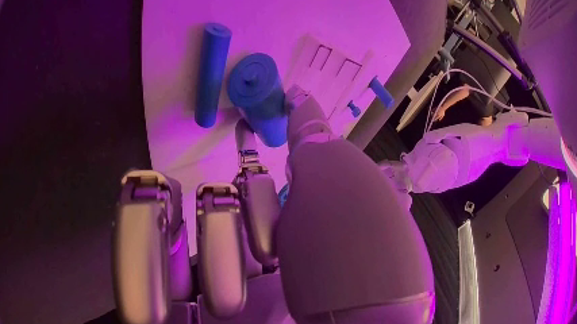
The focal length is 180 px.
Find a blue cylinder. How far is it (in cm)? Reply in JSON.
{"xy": [216, 38], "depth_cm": 7.5}
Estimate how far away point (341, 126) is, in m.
0.309
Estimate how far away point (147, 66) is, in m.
0.073
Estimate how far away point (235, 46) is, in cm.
10.0
